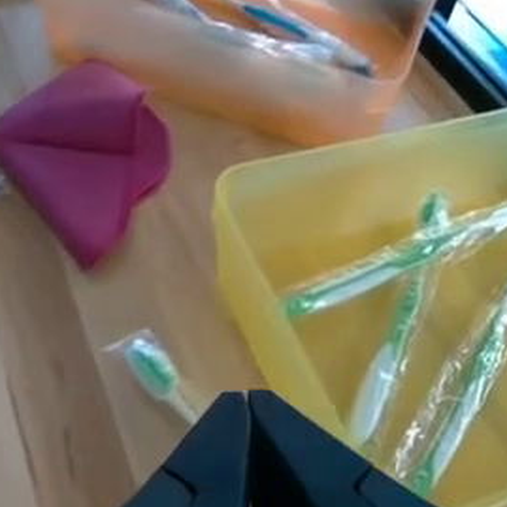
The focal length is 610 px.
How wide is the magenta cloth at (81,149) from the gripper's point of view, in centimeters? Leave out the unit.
9.3

